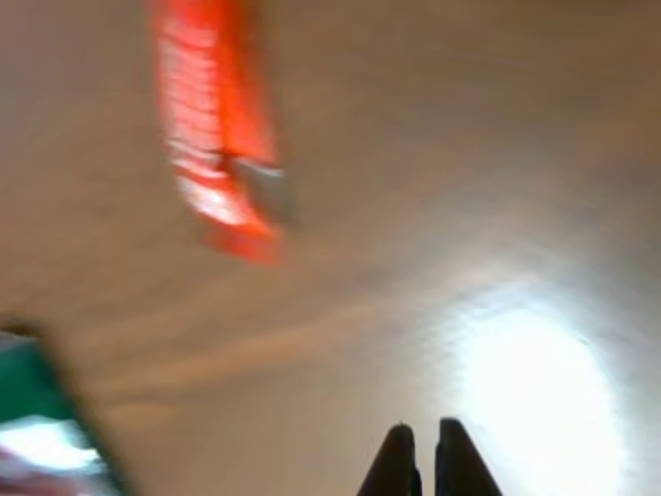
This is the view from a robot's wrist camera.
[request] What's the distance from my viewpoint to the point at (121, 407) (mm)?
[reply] It's 285 mm away.
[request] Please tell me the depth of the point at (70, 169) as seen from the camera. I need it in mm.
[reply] About 245 mm.
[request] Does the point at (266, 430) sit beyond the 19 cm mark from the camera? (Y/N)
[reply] Y
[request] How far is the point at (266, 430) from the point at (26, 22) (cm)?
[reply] Just about 18.2 cm.
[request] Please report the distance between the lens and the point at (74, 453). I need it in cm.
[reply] 28.7 cm.
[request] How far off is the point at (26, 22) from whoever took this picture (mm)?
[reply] The depth is 227 mm.
